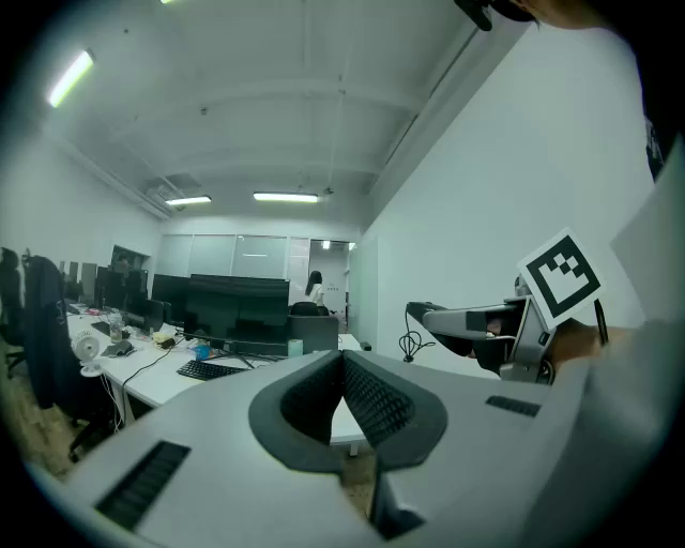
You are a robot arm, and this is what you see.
<question>Depth-wise, which is further back, the black keyboard at (209, 370) or the point at (256, 318)?</question>
<answer>The point at (256, 318).</answer>
<question>Which is more close to camera, the point at (346, 167) or the point at (347, 217)?</question>
<answer>The point at (346, 167).</answer>
<question>Measure how far the point at (347, 217) and the black keyboard at (209, 370) are from each other.</question>
<answer>4.21 meters.</answer>
<question>which is nearer, the point at (224, 204) or the point at (273, 155)</question>
<answer>The point at (273, 155).</answer>
<question>Can you tell if the point at (466, 166) is more than 2 meters away from the camera?</question>
<answer>No.</answer>
<question>How much is the distance from the point at (273, 155) to the point at (346, 167)?</question>
<answer>1.56 meters.</answer>
<question>depth of the point at (320, 199)</question>
<answer>4.15 meters.</answer>
